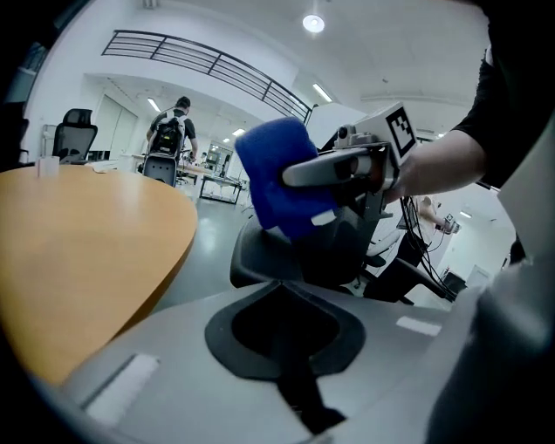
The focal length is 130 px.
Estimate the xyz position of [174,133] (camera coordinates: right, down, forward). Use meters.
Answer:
(-1.036, -0.866, 0.962)

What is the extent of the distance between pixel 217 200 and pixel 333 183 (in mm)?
3592

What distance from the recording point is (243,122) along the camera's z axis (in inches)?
131.11

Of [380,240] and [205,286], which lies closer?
[205,286]

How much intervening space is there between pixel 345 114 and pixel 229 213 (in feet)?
12.286

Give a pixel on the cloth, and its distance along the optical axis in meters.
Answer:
(280, 183), 0.147 meters

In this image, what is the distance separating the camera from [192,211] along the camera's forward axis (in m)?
0.353

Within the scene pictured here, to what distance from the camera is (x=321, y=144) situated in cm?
309.1

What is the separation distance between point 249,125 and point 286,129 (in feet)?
14.613

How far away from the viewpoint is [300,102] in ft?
10.728

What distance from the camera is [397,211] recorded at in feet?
5.617

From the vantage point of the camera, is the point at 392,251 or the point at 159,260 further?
the point at 392,251

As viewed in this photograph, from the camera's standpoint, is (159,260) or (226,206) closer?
(159,260)

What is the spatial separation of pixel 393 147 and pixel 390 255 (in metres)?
2.467

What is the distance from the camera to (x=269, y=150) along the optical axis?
0.131 meters

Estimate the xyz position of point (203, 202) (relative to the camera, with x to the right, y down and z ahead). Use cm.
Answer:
(-170.9, -43.5, 282.3)

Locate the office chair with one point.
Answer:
[260, 259]

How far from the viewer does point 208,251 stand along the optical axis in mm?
1353

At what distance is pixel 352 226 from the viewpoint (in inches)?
22.21
